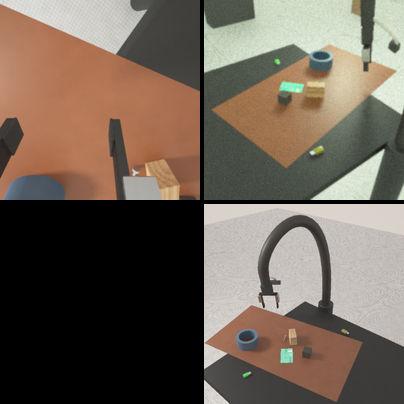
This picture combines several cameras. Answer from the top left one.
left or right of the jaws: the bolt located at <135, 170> Right
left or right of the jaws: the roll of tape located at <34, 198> Left
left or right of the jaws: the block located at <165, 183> Right
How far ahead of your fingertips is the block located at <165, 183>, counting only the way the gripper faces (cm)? 2.4cm
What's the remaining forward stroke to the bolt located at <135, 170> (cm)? 5.0cm
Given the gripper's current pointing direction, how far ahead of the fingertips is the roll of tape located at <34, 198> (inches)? 0.3in
